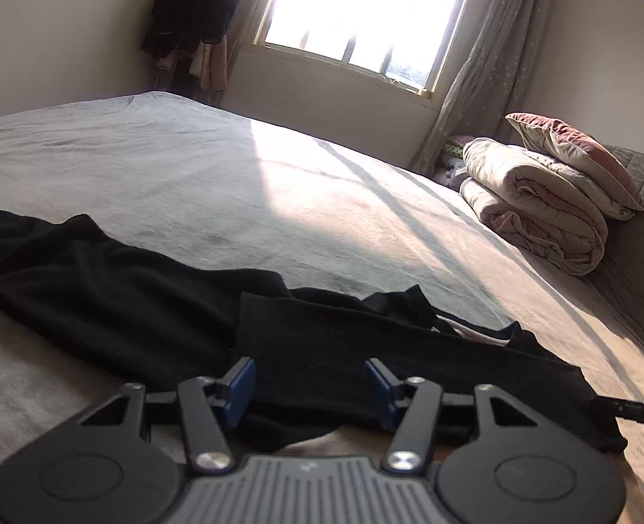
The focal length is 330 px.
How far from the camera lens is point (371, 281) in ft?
1.09

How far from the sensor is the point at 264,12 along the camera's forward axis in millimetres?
1894

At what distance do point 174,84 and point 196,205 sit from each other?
223.2 cm

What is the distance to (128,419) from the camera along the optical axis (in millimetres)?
67

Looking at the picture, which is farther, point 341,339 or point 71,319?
point 341,339

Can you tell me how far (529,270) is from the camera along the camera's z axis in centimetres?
67.1

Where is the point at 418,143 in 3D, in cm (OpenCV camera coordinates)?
(72.0, -89.5, 226.0)

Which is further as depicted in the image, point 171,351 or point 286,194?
point 286,194

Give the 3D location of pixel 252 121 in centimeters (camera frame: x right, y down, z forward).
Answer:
(-27.5, -57.8, 122.7)

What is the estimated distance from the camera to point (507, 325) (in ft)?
1.19

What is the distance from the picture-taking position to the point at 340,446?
14.1 cm

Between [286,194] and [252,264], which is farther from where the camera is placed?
[286,194]

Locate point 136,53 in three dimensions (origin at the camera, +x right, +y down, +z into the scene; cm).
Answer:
(-122.7, -145.4, 161.9)

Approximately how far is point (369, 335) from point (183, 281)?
0.14 meters

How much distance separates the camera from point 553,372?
0.900 feet

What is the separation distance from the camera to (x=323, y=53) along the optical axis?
7.051 ft

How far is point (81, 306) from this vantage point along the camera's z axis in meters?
0.16

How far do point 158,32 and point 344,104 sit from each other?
1.43m

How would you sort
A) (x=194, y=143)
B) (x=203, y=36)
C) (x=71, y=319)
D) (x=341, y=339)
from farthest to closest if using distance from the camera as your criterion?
(x=203, y=36) > (x=194, y=143) > (x=341, y=339) > (x=71, y=319)

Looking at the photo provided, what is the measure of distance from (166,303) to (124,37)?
2224mm

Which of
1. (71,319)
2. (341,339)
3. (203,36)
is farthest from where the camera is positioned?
(203,36)

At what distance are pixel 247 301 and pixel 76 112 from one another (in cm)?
92.9

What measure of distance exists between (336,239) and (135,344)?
28.3 cm
